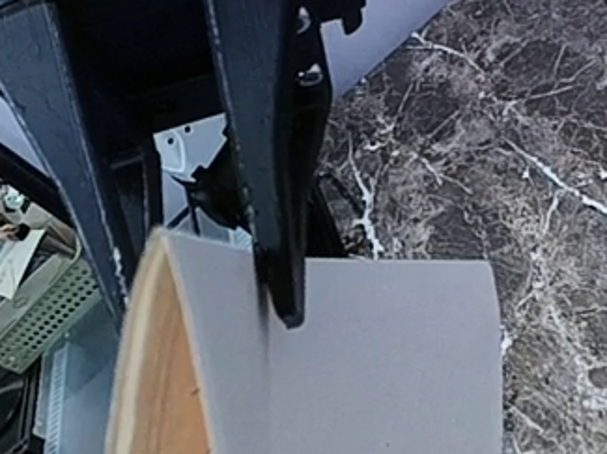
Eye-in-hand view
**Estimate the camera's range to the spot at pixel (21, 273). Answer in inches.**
32.9

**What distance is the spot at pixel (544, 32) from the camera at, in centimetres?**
57.8

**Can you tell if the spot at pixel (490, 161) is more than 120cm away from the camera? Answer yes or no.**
no

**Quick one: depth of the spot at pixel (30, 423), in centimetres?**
84.3

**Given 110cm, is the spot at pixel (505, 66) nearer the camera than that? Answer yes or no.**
yes

